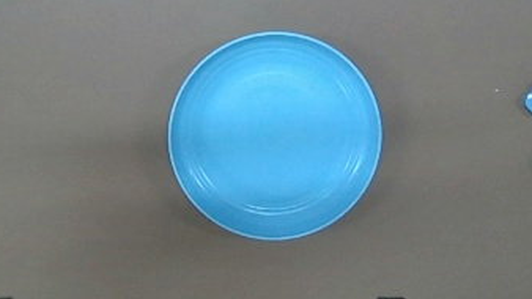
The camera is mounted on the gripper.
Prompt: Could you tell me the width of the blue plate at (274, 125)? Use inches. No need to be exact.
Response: 8

